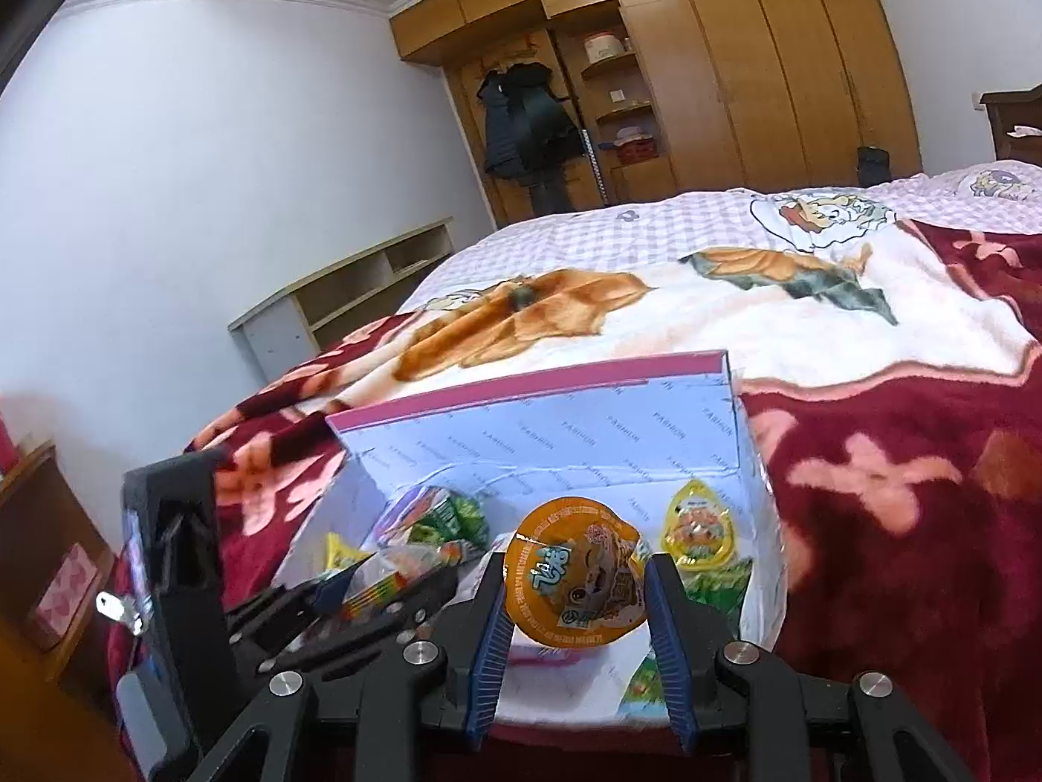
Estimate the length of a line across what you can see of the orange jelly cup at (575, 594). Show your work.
Actual size ≈ 3.8 cm
Endpoints: (575, 497), (575, 648)
Size in the image = 648 - 497 = 151 px
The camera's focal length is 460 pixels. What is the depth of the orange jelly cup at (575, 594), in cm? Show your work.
Depth = focal length × actual size / size in the image = 460 × 3.8 / 151 = 11.6 cm
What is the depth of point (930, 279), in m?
0.410
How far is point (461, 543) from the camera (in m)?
0.257
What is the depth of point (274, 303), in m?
1.186
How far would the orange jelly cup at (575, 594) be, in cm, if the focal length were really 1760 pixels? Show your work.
Depth = focal length × actual size / size in the image = 1760 × 3.8 / 151 = 44.3 cm
